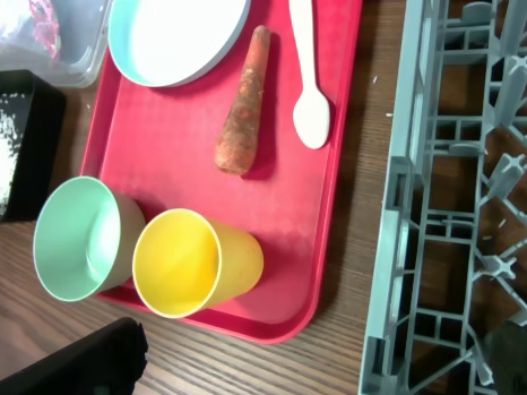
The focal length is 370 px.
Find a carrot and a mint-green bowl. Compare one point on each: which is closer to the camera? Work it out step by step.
Carrot: at (236, 145), depth ≈ 30.9 cm
Mint-green bowl: at (91, 221), depth ≈ 39.3 cm
Compare the depths: 30.9 < 39.3
Answer: carrot
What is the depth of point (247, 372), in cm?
31.6
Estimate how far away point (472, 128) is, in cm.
27.3
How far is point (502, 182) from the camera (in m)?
0.205
